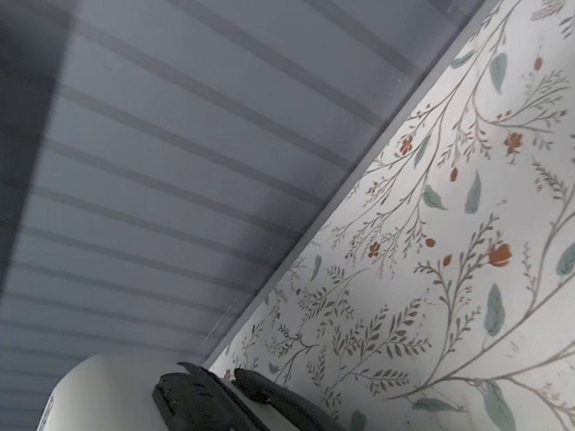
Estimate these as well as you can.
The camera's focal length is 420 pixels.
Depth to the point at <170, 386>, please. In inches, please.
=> Approx. 10 inches
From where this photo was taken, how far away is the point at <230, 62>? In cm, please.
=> Approx. 39 centimetres
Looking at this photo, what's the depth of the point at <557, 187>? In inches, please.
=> Approx. 10 inches
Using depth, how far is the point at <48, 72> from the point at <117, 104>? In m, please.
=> Approx. 0.05 metres
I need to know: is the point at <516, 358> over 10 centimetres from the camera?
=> Yes
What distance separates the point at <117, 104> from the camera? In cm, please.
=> Approx. 40 centimetres
